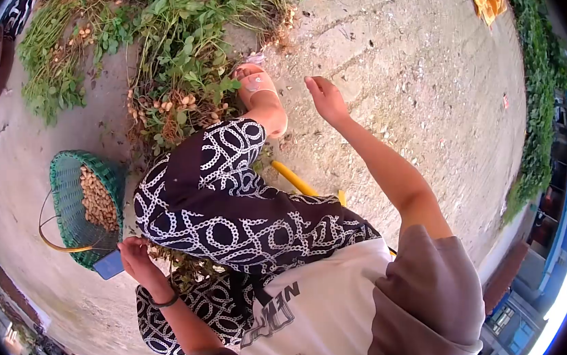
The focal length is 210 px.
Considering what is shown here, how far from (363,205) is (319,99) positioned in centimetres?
73.6

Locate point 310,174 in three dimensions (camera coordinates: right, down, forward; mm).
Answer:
(107, -12, 824)

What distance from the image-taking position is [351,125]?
38.1 centimetres

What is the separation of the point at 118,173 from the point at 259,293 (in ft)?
1.763

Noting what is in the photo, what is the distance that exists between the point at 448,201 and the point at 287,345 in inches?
74.86

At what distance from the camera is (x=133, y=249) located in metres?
0.355

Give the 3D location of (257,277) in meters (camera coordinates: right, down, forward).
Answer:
(-0.058, 0.229, 0.442)

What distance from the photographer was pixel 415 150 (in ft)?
3.346

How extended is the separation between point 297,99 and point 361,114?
0.289 m

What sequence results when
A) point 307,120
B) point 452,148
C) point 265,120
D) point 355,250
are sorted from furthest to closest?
1. point 452,148
2. point 307,120
3. point 265,120
4. point 355,250

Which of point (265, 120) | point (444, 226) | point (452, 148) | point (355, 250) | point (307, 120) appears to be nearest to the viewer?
point (444, 226)

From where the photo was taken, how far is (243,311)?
42.2cm

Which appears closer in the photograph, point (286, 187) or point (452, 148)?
point (286, 187)

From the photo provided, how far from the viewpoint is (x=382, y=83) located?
2.575 feet

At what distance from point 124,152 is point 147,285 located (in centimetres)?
49.9

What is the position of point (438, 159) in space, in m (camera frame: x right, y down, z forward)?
(1.056, -0.112, 1.134)

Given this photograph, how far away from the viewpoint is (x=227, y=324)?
0.401m

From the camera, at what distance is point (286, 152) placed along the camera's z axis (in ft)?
2.485

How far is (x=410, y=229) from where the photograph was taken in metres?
0.195

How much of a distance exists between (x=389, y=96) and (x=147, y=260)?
1.070 metres

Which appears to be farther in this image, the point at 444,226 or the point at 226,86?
the point at 226,86

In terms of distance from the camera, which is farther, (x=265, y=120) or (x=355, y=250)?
(x=265, y=120)

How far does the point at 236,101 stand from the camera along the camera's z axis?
626 millimetres
